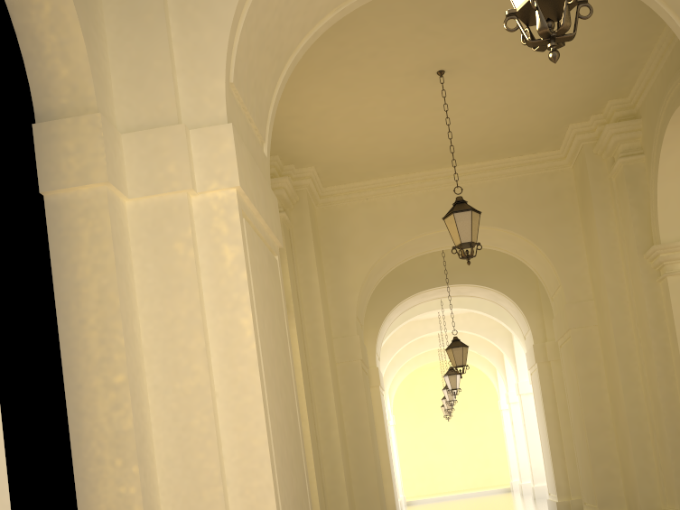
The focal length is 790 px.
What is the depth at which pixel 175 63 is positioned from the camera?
5.64m

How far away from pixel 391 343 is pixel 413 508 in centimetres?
742

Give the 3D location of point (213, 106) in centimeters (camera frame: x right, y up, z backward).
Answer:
(-82, 95, -553)

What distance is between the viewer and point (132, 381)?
4769 mm

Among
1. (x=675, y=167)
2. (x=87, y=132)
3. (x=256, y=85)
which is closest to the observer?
(x=87, y=132)

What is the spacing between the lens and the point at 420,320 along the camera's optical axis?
1072 inches

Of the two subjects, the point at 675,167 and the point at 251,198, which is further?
the point at 675,167

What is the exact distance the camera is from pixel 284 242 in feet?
40.5

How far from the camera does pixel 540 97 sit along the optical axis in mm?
11826

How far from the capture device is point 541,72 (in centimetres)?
1113

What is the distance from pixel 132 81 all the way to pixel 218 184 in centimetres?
88

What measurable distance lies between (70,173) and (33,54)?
30.4 inches

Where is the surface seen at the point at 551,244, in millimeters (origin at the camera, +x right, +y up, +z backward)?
(3603, 184, -13640)

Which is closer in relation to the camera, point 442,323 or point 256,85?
point 256,85

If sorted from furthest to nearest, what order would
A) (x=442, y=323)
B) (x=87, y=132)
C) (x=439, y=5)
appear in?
1. (x=442, y=323)
2. (x=439, y=5)
3. (x=87, y=132)

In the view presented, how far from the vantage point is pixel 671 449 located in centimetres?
1086

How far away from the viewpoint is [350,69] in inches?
411

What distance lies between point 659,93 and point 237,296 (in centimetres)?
808

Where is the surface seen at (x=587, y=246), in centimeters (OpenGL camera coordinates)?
(415, 14, -1337)

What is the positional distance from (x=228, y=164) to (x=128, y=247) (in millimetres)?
838

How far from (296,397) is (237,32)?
105 inches

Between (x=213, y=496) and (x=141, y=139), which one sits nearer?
(x=213, y=496)

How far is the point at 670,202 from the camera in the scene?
36.8 ft
